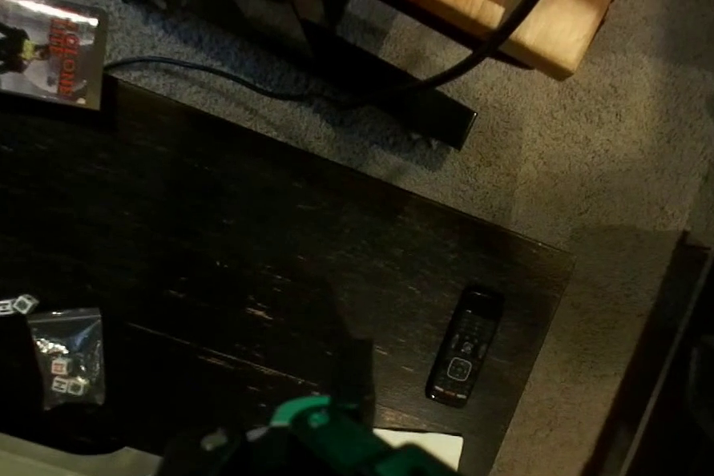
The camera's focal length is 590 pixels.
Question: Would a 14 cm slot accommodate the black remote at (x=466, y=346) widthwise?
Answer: yes

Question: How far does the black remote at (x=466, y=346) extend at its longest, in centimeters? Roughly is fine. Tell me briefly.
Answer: Judging from the image, the black remote at (x=466, y=346) is about 16 cm long.

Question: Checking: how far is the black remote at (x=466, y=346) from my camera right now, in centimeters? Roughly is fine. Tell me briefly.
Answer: The distance between the lens and the black remote at (x=466, y=346) is 75 cm.

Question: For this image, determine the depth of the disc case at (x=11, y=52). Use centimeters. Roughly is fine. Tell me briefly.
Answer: In this image, the depth of the disc case at (x=11, y=52) is roughly 63 cm.

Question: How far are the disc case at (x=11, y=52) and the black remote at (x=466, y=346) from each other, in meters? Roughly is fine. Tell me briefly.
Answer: Straight-line distance, the disc case at (x=11, y=52) to the black remote at (x=466, y=346): 0.60 m.

